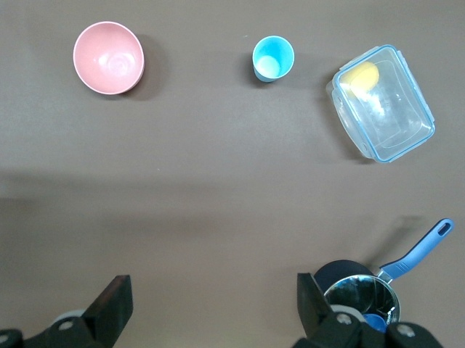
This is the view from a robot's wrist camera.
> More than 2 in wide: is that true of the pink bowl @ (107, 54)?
Yes.
